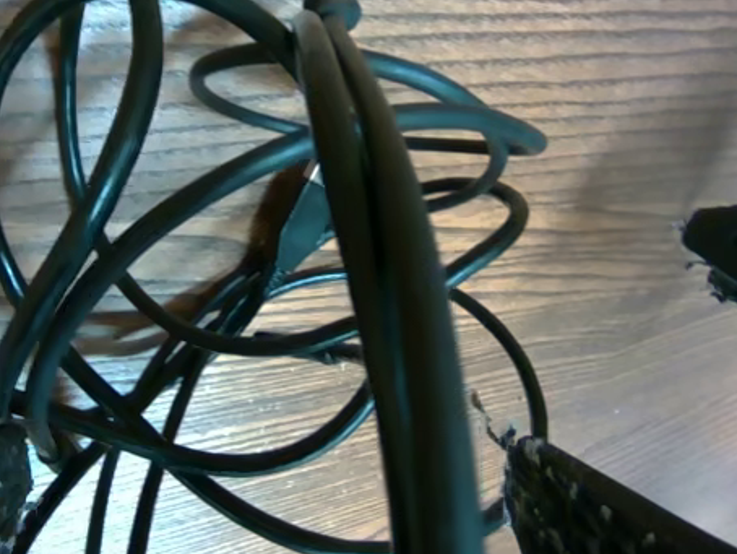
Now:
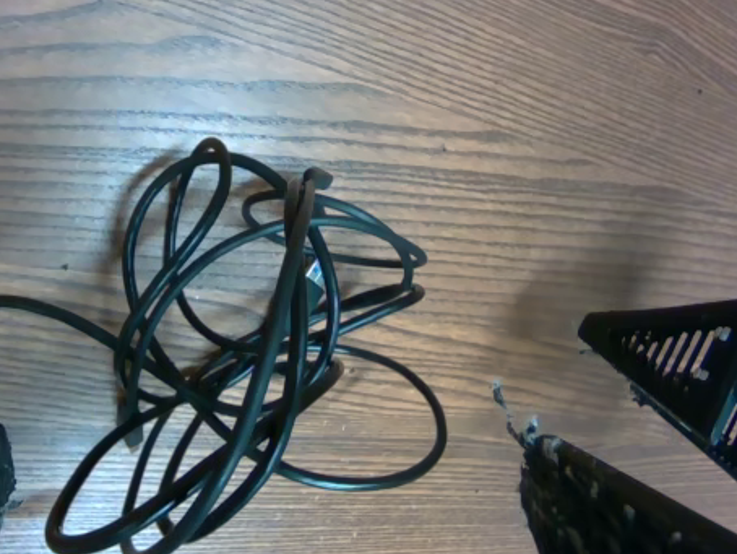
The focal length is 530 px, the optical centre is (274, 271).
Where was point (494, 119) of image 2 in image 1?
out of view
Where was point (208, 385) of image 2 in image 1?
[175, 358]
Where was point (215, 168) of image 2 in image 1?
[125, 0]
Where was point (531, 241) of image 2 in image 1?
[618, 73]
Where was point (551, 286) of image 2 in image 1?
[633, 136]
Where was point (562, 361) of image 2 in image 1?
[631, 232]
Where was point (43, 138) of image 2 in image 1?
out of view
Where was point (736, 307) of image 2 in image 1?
out of view
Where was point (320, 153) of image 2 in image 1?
out of view
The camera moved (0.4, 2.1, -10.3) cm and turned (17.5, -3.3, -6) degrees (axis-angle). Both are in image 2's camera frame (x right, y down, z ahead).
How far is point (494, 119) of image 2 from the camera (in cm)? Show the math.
Same point in image 1: out of view, so can't triangulate
Depth ~ 31.3 cm
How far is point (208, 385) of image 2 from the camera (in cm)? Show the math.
Same point in image 1: (175, 358)
Lens distortion: small
Corrected for the turn = (175, 358) rotated by (-17.5, 3.3, 6) degrees = (180, 526)
Disparity in y = 526 - 385 = 141 px
Pixels from centre = 526 - 271 = 255 px
Depth = (focal length * move down - pixels from centre * move ahead) / disparity = (530 * 2.1 - 255 * (-10.3)) / 141 = (1113 - (-2626.5)) / 141 = 3739.5 / 141 = 26.5 cm
